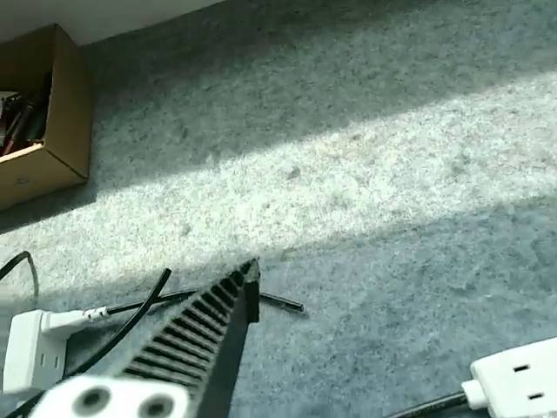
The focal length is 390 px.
How far off is pixel x=350, y=51 from whoever took this picture?
314 mm
Depth ordering question: pixel x=338, y=60 in front of pixel x=473, y=148 relative to the camera?
nope
What distance separates pixel x=82, y=192 from the camera?
316 mm
